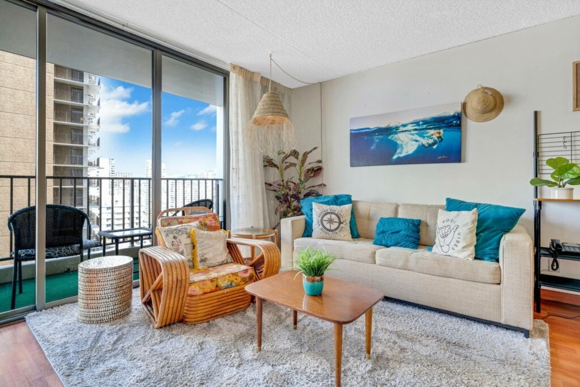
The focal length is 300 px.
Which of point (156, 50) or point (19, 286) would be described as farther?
point (156, 50)

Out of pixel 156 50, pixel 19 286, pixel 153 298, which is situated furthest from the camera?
pixel 156 50

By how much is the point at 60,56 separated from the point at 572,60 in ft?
14.9

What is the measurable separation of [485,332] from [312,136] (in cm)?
318

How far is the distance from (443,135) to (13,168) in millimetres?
4085

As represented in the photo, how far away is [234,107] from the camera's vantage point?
3.73 m

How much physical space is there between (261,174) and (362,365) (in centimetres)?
285

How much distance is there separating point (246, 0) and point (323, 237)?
2341 mm

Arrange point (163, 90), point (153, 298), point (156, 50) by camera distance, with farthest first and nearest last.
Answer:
1. point (163, 90)
2. point (156, 50)
3. point (153, 298)

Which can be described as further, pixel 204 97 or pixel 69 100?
pixel 204 97

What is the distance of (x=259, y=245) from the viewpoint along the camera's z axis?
258cm

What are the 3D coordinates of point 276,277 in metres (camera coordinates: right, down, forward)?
(-0.10, 0.60, 2.14)

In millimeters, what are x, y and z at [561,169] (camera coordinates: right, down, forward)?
(2149, -188, 2352)

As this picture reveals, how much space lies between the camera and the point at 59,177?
8.63 ft

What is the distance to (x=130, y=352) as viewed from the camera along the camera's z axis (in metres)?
1.86

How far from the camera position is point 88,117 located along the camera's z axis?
283 cm

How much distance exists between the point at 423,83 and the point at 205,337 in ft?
11.3

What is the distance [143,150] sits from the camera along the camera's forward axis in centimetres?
335

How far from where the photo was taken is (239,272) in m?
2.45

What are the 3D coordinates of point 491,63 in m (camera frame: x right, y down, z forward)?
(2.06, -1.33, 3.04)

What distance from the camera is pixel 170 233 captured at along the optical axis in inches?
98.4

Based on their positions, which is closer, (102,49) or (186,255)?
(186,255)

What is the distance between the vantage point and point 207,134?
420 centimetres
